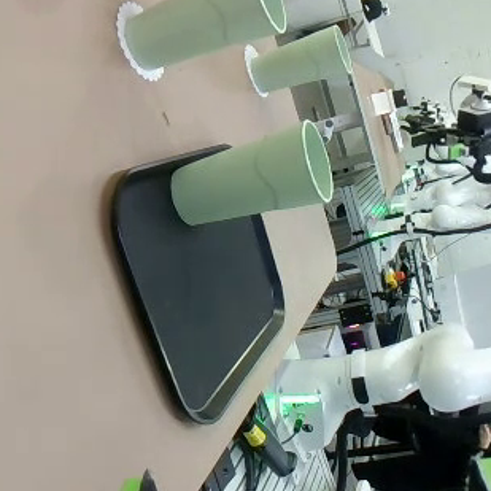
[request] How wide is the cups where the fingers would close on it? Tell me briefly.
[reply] Approximately 7.1 cm.
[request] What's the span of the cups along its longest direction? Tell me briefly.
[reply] About 17.2 cm, I think.
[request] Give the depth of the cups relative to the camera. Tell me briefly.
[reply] Close to 56.1 cm.
